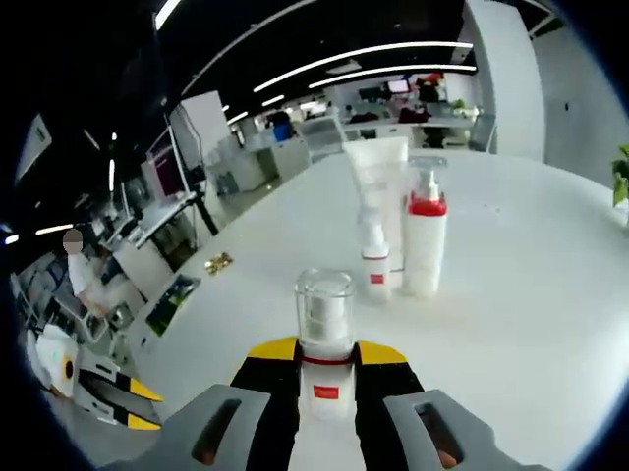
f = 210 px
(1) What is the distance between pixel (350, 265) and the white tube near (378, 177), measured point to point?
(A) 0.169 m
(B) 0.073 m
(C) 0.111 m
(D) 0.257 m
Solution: (A)
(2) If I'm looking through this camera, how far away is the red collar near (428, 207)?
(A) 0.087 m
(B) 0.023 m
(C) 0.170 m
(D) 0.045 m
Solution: (C)
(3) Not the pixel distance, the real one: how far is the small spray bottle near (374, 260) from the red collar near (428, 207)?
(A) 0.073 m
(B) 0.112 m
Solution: (A)
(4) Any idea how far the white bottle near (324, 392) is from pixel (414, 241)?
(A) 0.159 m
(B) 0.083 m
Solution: (A)
